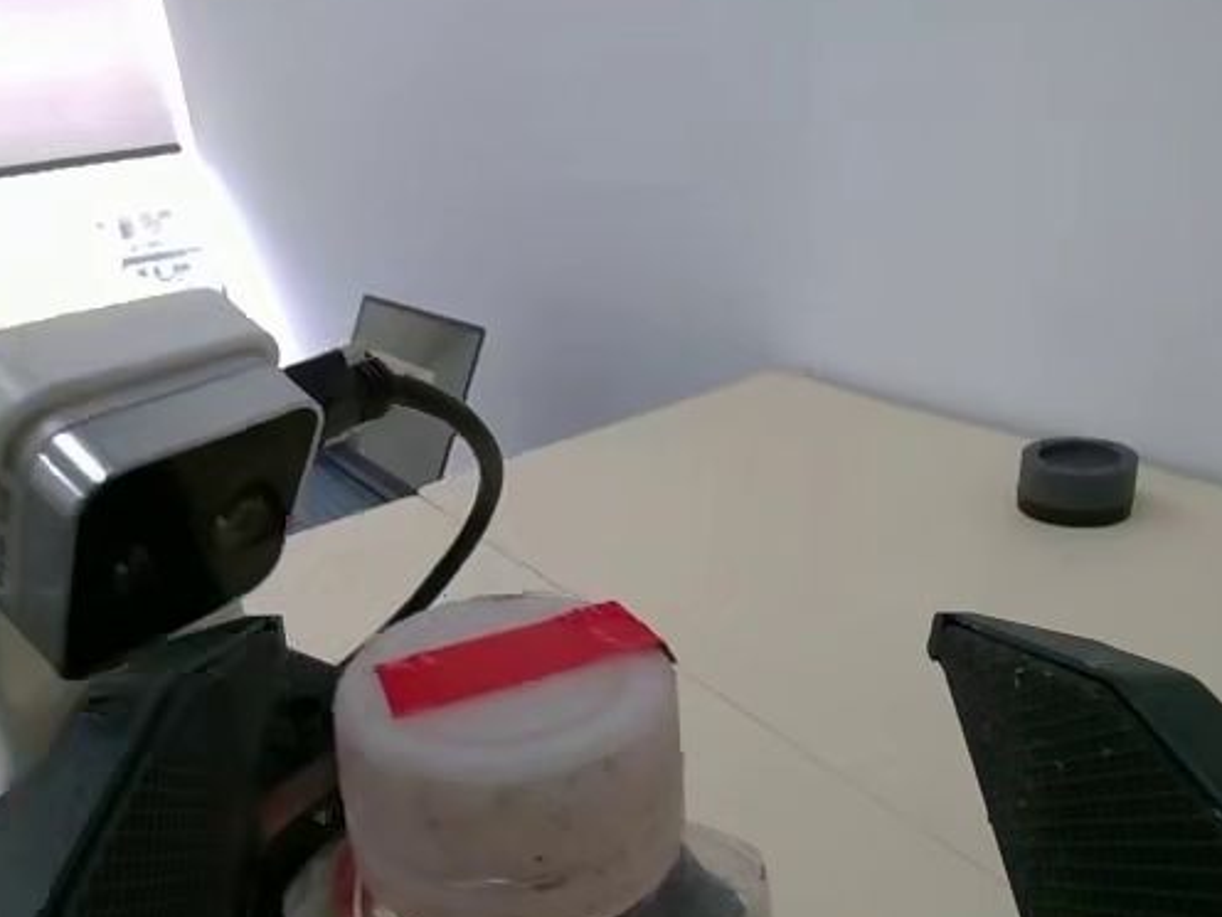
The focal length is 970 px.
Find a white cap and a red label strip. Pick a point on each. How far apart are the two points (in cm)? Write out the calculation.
White cap: pixel (513, 814), depth ≈ 9.3 cm
Red label strip: pixel (491, 664), depth ≈ 10.5 cm
Gap across the image ≈ 1.3 cm
Depth gap = 10.5 - 9.3 = 1.2 cm
Total distance = sqrt(gap across the image^2 + depth gap^2) = sqrt(1.3^2 + 1.2^2) = 1.8 cm
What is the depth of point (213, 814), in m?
0.082
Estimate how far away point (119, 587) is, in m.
0.126
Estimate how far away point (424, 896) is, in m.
0.099
